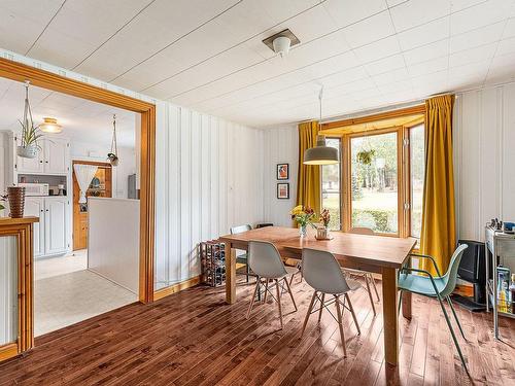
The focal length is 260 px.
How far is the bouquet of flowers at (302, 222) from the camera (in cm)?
295.1
